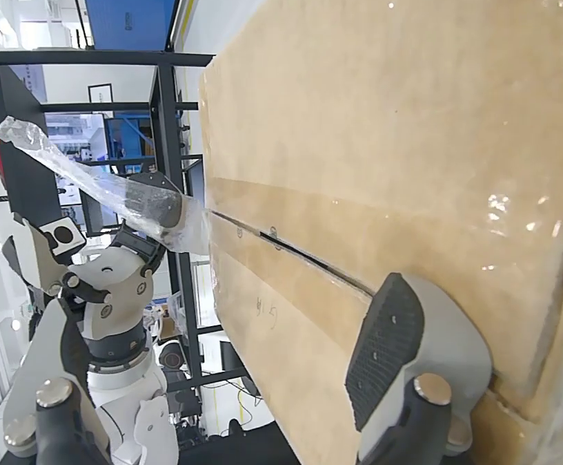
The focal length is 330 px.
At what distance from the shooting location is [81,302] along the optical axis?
0.227 metres

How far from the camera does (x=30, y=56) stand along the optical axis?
606 millimetres

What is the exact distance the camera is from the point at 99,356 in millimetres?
258

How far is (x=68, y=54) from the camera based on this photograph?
0.635m

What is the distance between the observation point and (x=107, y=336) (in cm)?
24.9

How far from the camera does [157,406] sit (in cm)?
30.9

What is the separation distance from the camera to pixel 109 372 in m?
0.261

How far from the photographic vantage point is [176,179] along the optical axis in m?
0.757

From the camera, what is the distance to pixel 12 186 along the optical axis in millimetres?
626
